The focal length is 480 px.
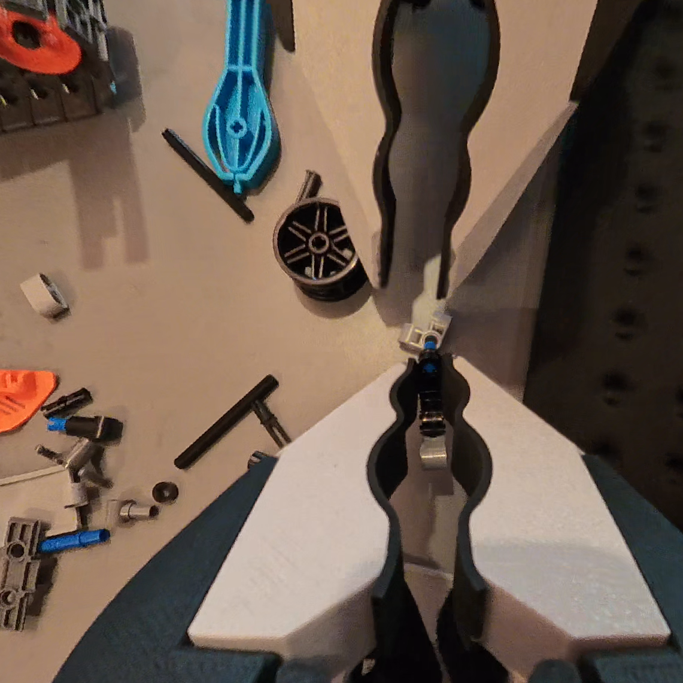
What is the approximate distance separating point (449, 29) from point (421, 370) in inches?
5.76

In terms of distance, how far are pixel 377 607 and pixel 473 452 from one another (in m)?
0.04

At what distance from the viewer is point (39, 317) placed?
0.21 m

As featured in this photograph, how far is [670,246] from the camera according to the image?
0.15 m

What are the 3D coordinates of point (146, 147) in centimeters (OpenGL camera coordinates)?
(-7.1, 7.2, -21.9)

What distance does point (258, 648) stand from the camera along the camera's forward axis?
0.06 metres

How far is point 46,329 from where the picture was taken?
21.0cm

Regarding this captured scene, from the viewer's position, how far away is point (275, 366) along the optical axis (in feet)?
0.62

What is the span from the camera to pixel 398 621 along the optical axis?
155 millimetres

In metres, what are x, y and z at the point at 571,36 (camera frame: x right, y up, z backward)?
(0.051, 0.065, -0.108)

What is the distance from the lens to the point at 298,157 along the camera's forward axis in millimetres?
205

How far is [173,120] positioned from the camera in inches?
8.62

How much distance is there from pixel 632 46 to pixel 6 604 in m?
0.29

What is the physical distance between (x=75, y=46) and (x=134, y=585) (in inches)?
8.04

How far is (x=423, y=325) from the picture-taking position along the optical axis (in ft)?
0.59

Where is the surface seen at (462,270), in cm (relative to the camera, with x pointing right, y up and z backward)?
(3.8, 2.1, -14.7)
